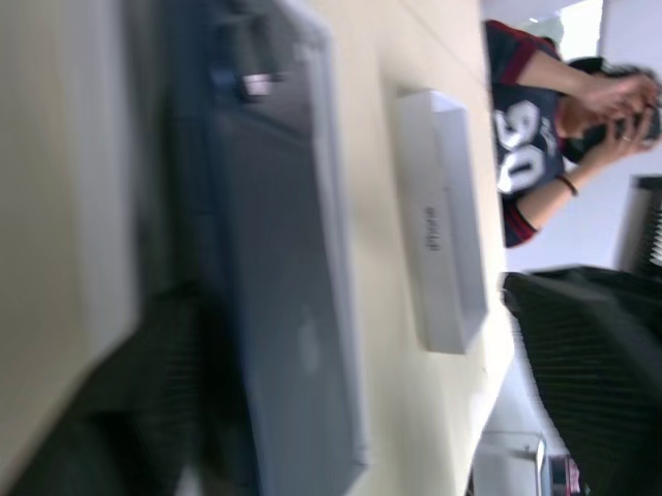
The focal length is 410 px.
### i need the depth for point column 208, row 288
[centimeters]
That's 8.4 cm.

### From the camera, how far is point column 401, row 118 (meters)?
Its depth is about 0.297 m.

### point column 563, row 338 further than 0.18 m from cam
No

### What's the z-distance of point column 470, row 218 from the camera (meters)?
Looks like 0.361 m.

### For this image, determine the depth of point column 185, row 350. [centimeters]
The camera is 7.3 cm from point column 185, row 350.

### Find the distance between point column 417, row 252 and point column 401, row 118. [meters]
They're about 0.099 m apart.

